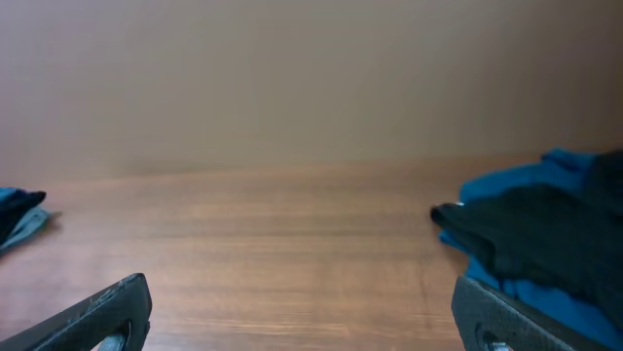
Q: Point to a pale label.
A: not in view
